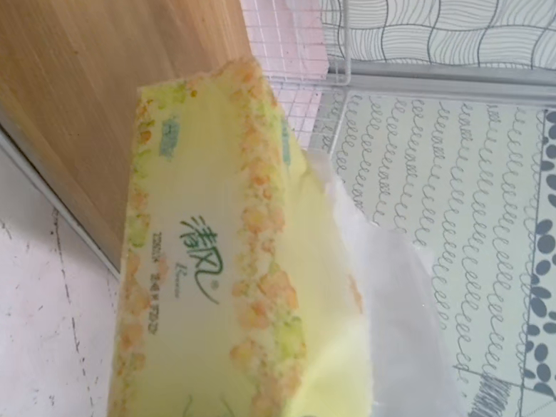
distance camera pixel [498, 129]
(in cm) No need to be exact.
It's roughly 69 centimetres from the lens.
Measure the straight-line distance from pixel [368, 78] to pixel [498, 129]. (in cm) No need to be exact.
Around 17 centimetres, point to point.
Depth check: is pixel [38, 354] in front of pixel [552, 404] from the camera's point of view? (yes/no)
yes
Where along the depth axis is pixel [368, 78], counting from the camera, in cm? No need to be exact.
The camera is 72 centimetres from pixel [368, 78].
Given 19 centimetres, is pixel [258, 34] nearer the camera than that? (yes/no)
no
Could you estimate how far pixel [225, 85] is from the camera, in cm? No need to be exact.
It's roughly 13 centimetres from the lens.
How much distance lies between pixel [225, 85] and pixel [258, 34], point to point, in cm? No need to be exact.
Roughly 29 centimetres.
